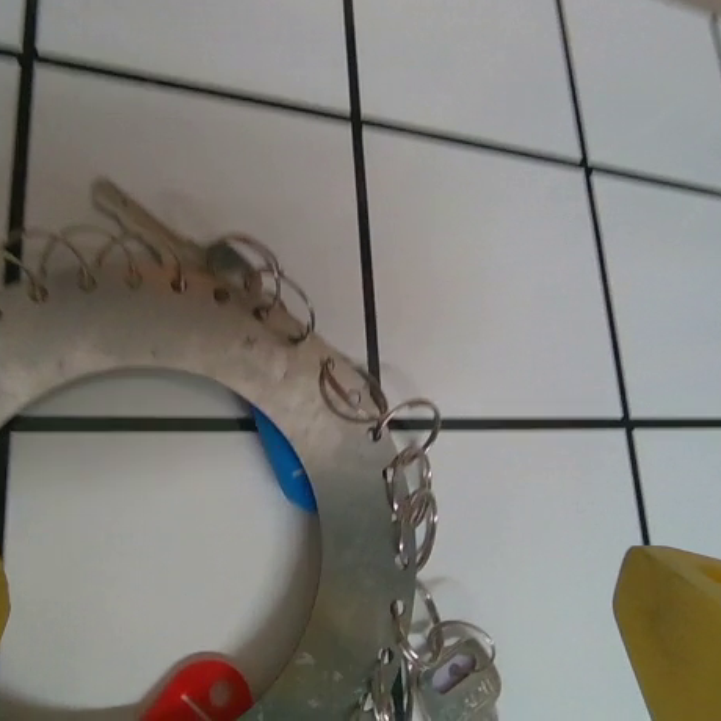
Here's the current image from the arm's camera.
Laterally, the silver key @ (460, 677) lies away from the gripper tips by 4 cm to the right.
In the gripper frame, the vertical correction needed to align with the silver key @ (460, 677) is 9 cm down.
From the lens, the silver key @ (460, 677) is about 17 cm away.
